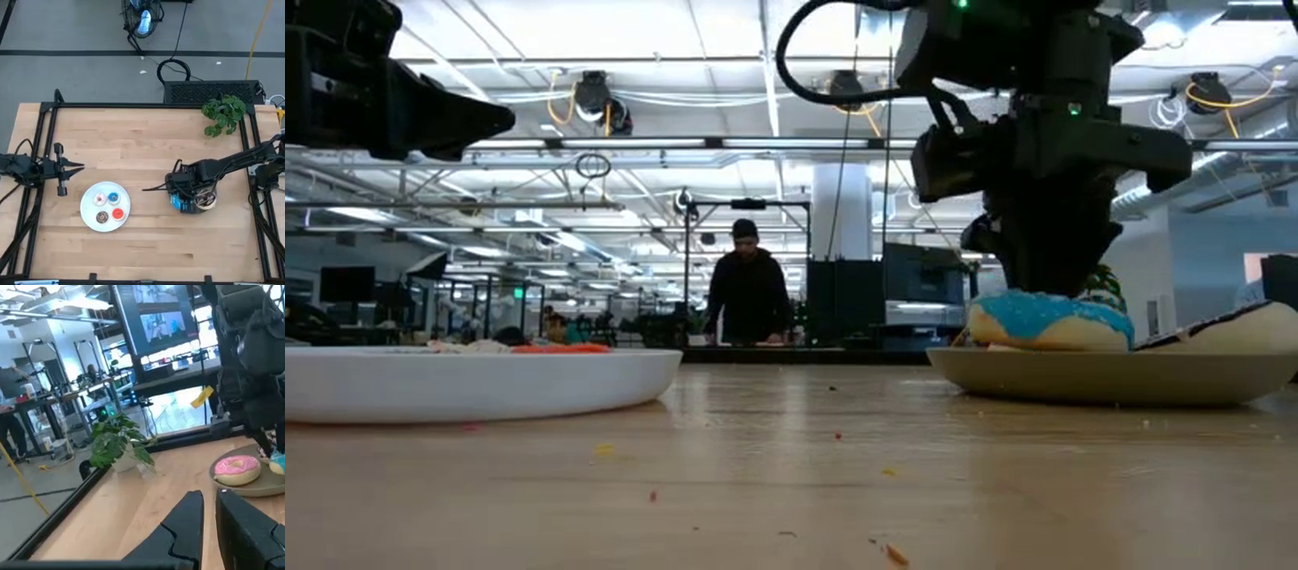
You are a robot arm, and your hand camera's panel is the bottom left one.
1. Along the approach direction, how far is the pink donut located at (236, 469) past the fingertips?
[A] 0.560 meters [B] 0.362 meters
[B] 0.362 meters
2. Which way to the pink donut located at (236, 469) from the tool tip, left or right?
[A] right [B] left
[A] right
